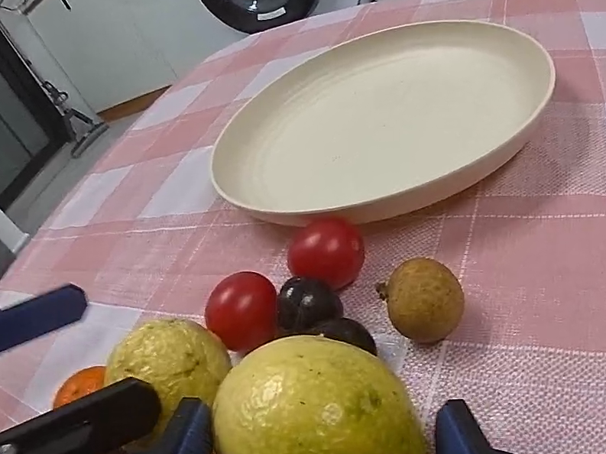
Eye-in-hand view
Operator: Suppose an object were set at the exact midpoint of the red cherry tomato at (328, 251) and the brown fruit at (422, 296). Would it show up left of the red cherry tomato at (328, 251) in the image?
Robot: No
Operator: Wiping the photo from its left edge toward its right edge, which gets reached sooner, the red cherry tomato at (328, 251) or the brown fruit at (422, 296)?
Robot: The red cherry tomato
Operator: If this scene were split into depth-ordered layers for compositing, would the layer for the brown fruit at (422, 296) sit below the layer for the large yellow-green round fruit at (320, 441)?
Robot: Yes
